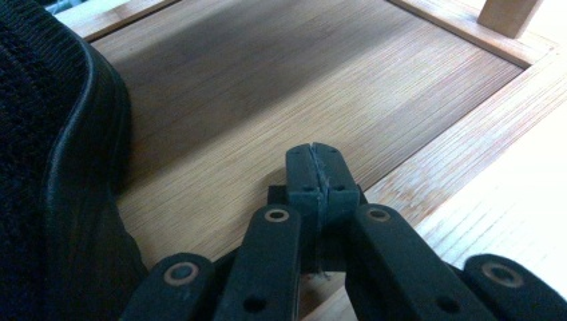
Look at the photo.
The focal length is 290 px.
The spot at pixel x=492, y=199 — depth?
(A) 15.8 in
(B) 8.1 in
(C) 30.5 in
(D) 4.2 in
D
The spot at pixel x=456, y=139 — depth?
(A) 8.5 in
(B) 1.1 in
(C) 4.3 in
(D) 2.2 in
C
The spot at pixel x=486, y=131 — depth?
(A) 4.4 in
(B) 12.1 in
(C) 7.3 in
A
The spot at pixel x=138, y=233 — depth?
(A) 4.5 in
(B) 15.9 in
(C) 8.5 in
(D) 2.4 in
A
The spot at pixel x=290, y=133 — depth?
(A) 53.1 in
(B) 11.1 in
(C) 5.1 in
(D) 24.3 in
C
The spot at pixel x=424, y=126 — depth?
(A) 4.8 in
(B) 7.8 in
A
